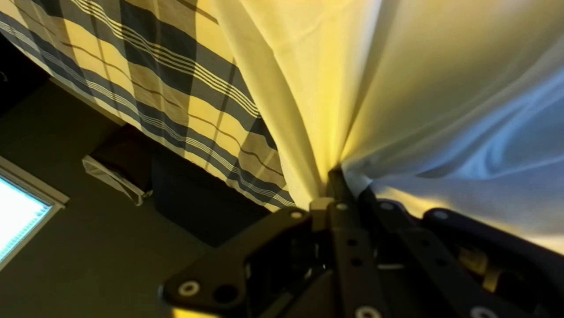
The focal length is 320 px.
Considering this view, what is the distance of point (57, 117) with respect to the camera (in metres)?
2.299

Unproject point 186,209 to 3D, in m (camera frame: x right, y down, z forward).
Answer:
(-0.604, 0.304, 1.998)

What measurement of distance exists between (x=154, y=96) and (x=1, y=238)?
80.42 inches

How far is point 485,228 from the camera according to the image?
111 millimetres

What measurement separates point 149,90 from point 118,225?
1803 mm

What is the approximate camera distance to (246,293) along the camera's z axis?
0.295 ft

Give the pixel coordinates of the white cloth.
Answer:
(440, 88)

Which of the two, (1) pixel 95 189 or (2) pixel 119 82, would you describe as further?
(1) pixel 95 189

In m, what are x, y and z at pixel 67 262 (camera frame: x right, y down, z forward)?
(-1.422, 0.671, 2.125)

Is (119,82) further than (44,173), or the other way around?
(44,173)

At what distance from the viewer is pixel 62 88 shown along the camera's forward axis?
7.713 ft

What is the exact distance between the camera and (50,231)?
2146mm

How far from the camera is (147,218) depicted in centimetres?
232.3

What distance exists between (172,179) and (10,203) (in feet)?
4.160

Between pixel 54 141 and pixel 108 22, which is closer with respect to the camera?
pixel 108 22

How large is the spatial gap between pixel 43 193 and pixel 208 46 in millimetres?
2209

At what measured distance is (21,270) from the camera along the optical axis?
80.49 inches

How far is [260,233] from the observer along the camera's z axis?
0.356 feet
